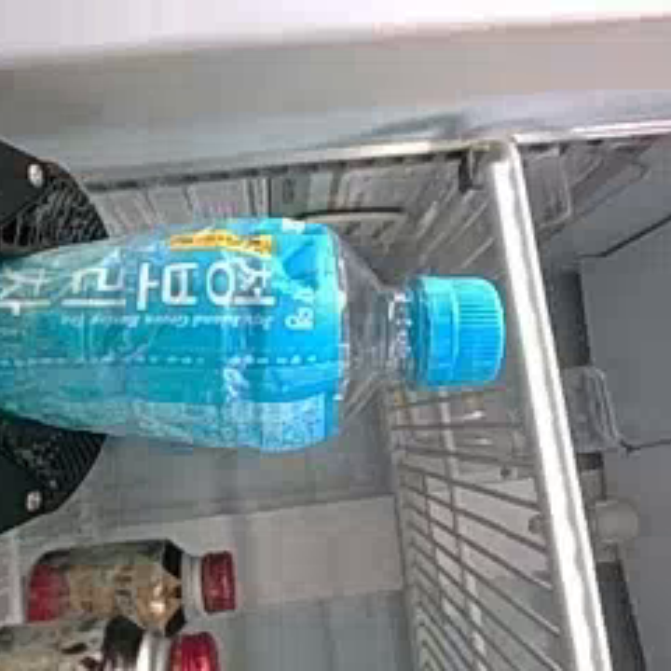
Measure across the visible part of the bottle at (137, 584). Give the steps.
Actual span ≈ 12.6 cm
Edges: (32, 576), (233, 592)
Apparent span = √((233 − 32)² + (592 − 576)²) = 202 px
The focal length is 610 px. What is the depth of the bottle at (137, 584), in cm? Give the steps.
Distance = focal length × actual span ÷ apparent span = 610 × 12.6 ÷ 202 = 38.0 cm
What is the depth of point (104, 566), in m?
0.384
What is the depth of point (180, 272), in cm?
11.9
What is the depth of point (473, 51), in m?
0.214
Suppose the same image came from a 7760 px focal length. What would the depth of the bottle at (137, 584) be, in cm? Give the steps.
Distance = focal length × actual span ÷ apparent span = 7760 × 12.6 ÷ 202 = 484.0 cm
